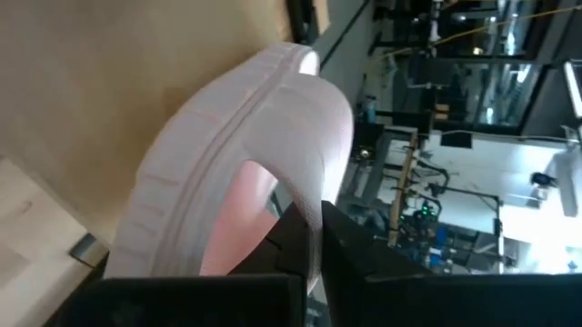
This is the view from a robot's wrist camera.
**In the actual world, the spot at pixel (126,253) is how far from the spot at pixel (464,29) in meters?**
4.87 metres

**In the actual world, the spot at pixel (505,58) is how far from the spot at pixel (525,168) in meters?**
1.57 metres

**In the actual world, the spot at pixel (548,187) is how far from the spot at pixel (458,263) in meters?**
1.66 metres

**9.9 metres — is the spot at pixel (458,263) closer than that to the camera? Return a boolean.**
true

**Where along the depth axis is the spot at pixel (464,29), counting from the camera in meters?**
3.92 metres

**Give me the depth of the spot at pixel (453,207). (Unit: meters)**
3.85 metres

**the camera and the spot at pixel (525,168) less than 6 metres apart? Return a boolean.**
true

